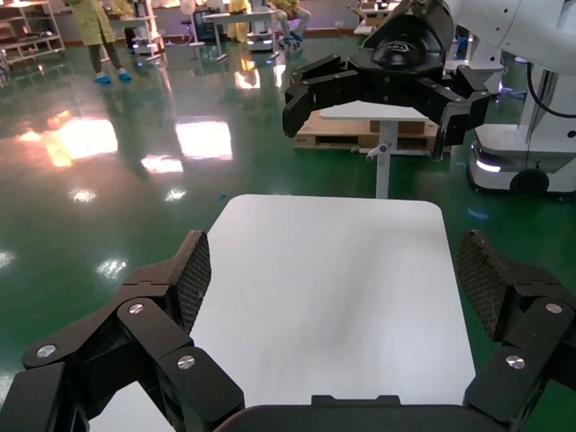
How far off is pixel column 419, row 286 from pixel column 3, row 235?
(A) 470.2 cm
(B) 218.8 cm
B

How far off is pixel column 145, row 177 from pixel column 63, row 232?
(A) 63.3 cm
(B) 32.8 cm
A

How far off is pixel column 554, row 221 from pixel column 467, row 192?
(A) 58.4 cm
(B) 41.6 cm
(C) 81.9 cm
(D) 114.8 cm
B

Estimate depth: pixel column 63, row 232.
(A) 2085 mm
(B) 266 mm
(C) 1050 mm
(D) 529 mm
A

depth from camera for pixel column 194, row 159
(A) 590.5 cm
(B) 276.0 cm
B

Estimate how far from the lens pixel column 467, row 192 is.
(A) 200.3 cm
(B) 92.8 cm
A

